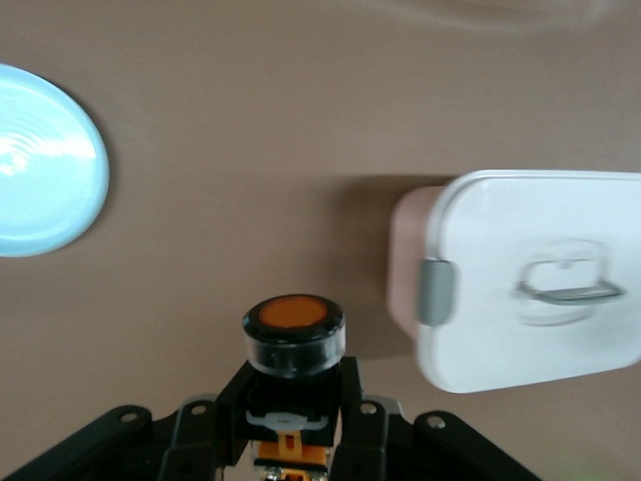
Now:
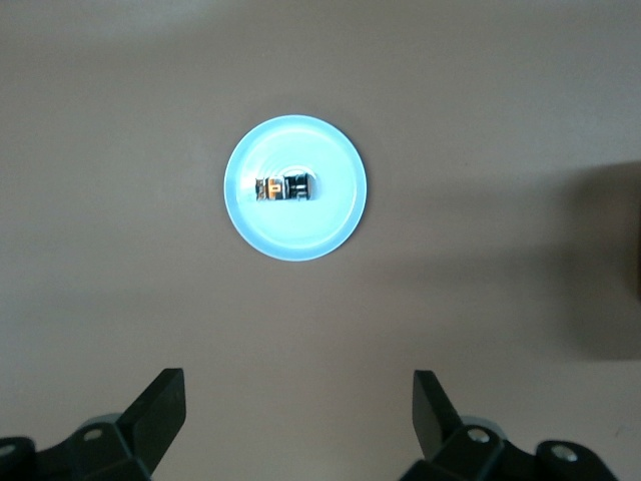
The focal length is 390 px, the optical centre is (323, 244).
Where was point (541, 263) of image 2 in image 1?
[304, 266]
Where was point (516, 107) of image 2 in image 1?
[284, 104]
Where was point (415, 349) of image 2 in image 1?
[170, 358]
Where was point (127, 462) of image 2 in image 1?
on the gripper
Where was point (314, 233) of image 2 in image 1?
[37, 222]
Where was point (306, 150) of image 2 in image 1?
[24, 114]
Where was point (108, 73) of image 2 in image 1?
out of view
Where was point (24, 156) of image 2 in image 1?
out of view
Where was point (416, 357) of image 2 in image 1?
[171, 367]
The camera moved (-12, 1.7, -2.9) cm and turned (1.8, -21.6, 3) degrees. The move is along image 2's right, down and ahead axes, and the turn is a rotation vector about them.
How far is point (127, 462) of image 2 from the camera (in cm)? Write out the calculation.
In image 1: it moves with the camera, so can't triangulate
Depth: about 8.7 cm
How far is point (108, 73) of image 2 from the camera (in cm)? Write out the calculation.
In image 1: out of view, so can't triangulate
Depth: about 51.9 cm
